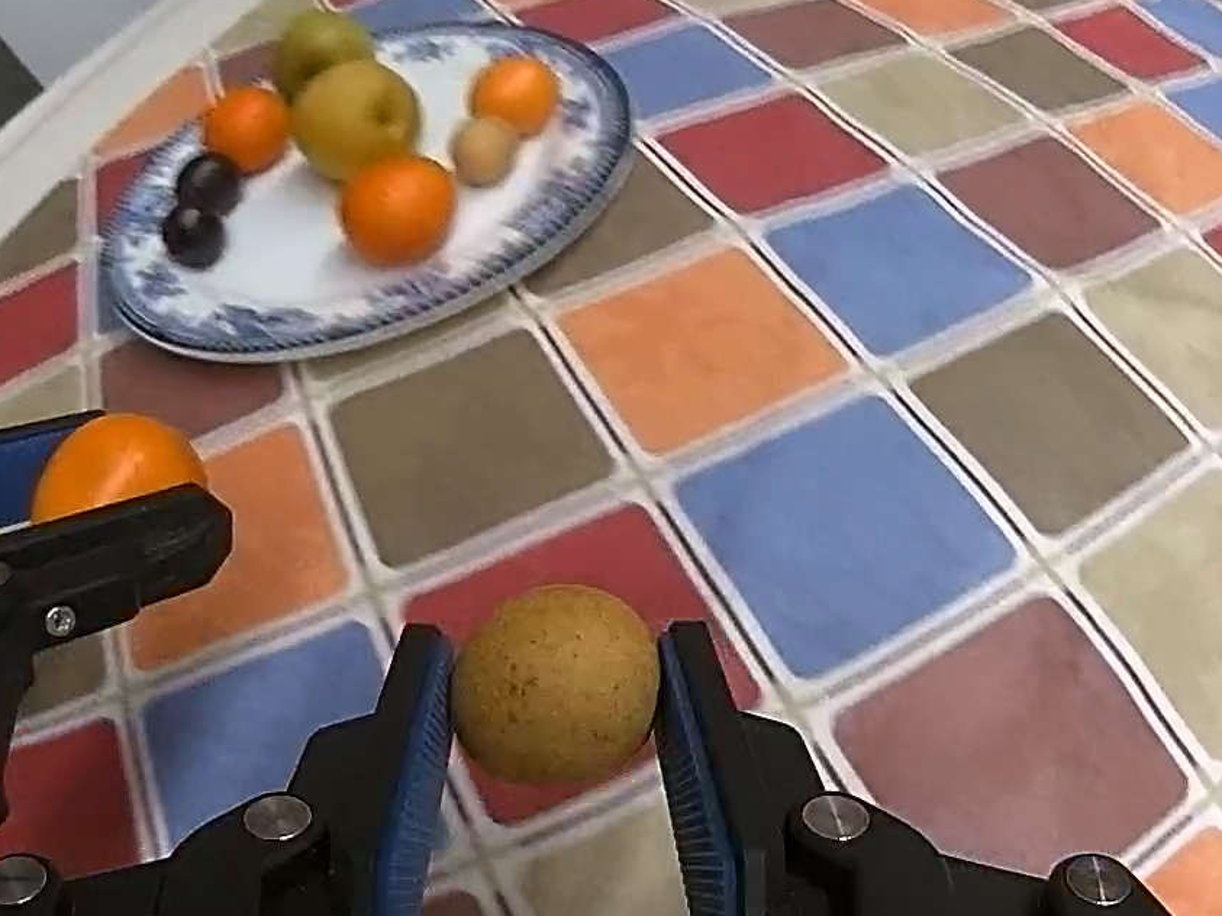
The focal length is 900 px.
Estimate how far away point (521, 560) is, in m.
0.22
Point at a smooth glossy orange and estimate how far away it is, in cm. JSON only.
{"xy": [123, 454], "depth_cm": 14.3}
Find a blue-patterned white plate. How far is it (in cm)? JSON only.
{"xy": [286, 292], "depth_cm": 30.0}
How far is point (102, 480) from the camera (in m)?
0.14
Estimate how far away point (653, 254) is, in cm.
28.7
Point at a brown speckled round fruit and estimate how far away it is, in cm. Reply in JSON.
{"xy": [558, 677], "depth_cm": 9.9}
